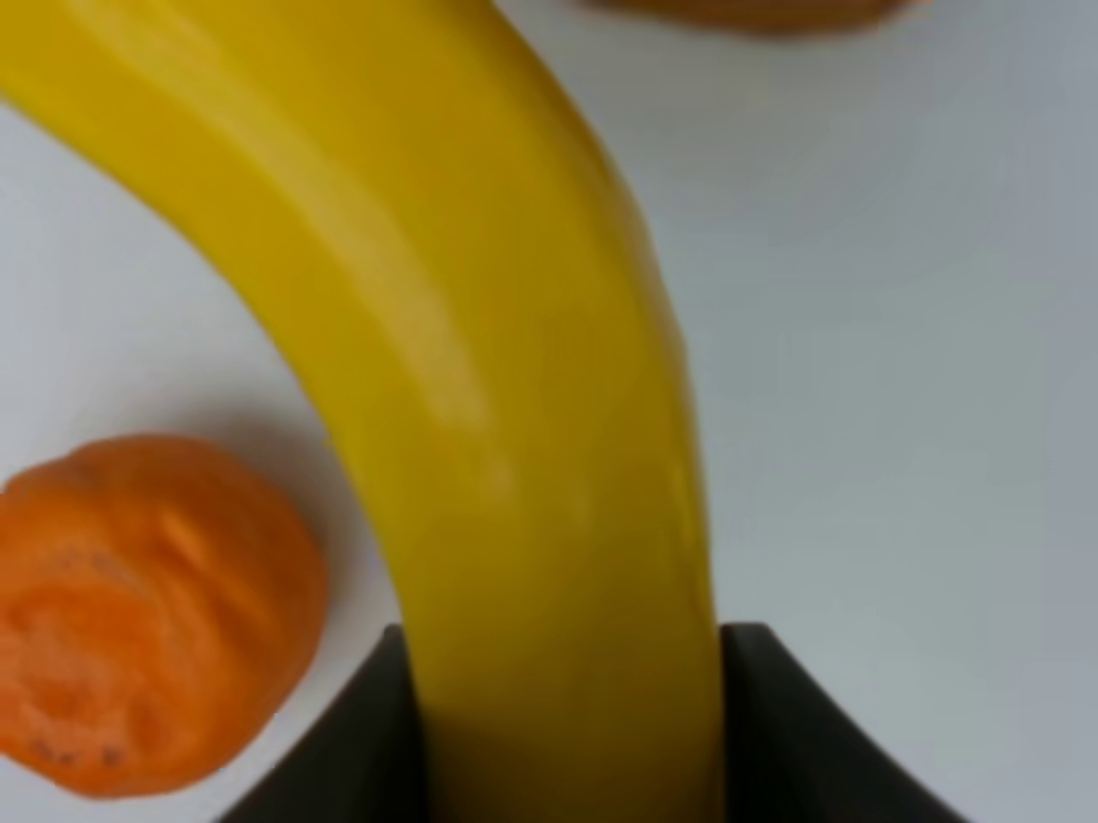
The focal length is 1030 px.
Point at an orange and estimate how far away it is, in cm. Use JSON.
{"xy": [138, 611], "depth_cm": 19.6}
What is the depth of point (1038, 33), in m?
0.224
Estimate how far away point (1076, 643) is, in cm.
24.4
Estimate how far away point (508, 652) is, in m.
0.087
